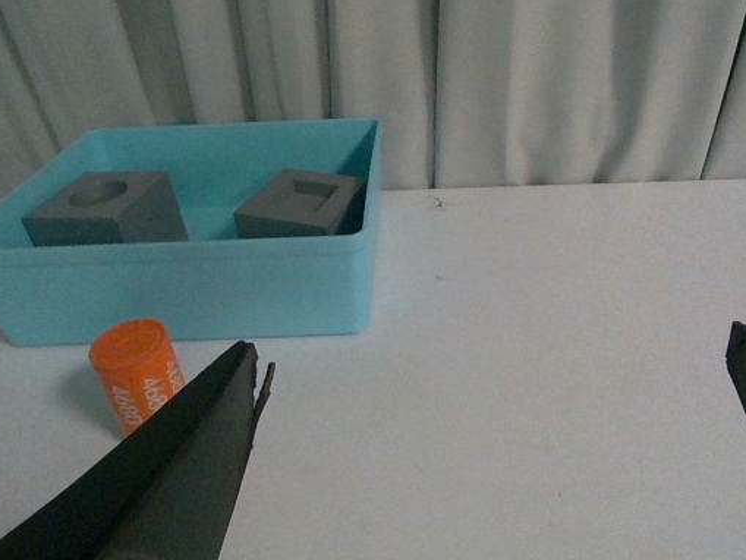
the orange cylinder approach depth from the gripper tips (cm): 18.4
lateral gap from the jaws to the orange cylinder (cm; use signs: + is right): -18.4
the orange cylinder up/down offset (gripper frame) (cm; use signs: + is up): -18.3
